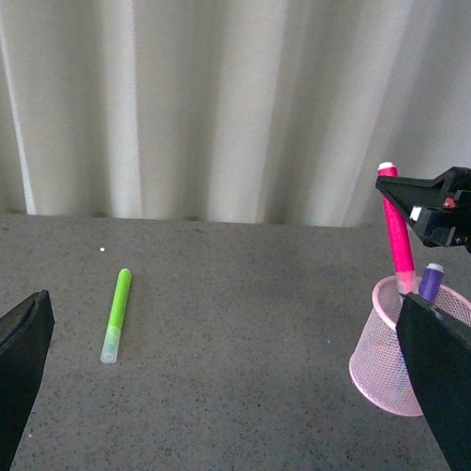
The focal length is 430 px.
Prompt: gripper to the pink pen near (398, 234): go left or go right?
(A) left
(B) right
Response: B

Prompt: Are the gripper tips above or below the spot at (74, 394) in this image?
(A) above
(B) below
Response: A

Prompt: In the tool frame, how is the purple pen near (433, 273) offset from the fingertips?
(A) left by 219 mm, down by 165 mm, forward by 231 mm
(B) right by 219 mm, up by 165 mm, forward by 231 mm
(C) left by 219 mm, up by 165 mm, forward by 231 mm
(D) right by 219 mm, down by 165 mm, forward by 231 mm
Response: D

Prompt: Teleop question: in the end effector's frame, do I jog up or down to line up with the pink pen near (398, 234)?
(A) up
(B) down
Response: B

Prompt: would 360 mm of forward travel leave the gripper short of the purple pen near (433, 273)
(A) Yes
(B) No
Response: B

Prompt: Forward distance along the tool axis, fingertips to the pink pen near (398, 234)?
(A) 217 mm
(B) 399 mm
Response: A

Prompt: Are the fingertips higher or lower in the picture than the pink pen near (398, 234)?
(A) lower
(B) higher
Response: A

